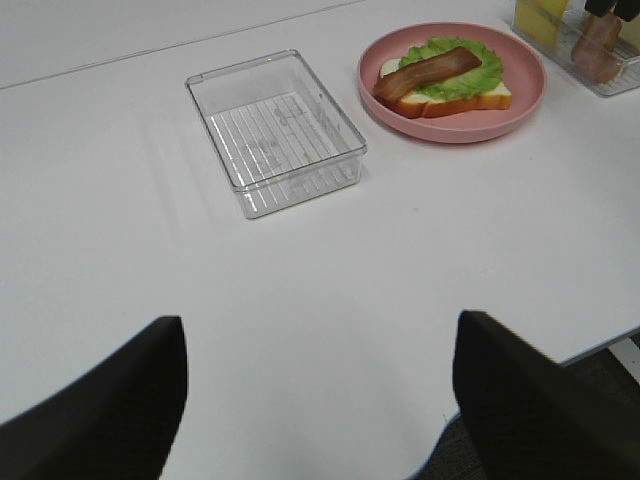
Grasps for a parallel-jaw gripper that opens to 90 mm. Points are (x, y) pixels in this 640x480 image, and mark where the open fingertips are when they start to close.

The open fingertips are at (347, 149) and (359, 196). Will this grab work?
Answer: No

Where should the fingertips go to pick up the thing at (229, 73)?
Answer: [[293, 107], [320, 71]]

